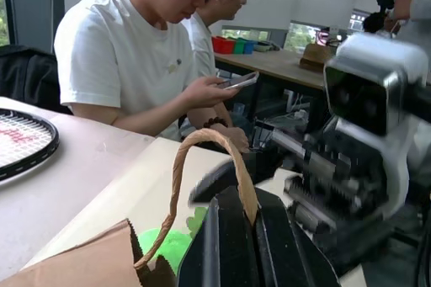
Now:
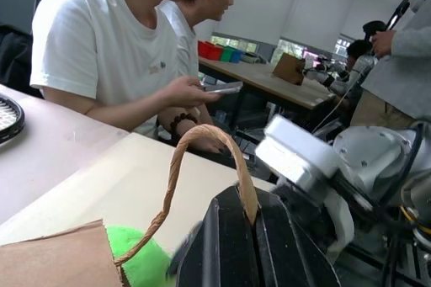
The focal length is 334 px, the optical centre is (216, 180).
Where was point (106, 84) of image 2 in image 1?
[129, 93]
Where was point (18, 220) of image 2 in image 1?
[68, 231]
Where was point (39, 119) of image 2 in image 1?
[71, 134]
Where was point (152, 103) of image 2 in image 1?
[174, 106]
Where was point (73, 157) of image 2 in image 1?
[107, 168]
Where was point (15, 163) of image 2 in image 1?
[57, 179]
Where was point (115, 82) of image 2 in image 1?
[136, 89]
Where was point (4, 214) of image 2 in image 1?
[55, 227]
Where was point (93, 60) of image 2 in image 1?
[113, 71]
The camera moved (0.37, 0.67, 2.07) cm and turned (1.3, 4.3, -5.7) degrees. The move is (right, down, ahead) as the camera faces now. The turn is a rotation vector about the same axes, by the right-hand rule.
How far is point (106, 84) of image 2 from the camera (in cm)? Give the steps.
In image 1: (129, 93)
Lens distortion: small
Corrected for the turn = (129, 93) rotated by (-1.3, -4.3, 5.7) degrees = (111, 90)
Disparity in y = 90 - 84 = 6 px, too small to triangulate
Depth by eye ≈ 77.5 cm
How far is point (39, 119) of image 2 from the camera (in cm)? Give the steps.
In image 1: (71, 134)
Lens distortion: small
Corrected for the turn = (71, 134) rotated by (-1.3, -4.3, 5.7) degrees = (46, 124)
Disparity in x = 46 - 39 = 7 px, too small to triangulate
Depth by eye ≈ 59.5 cm
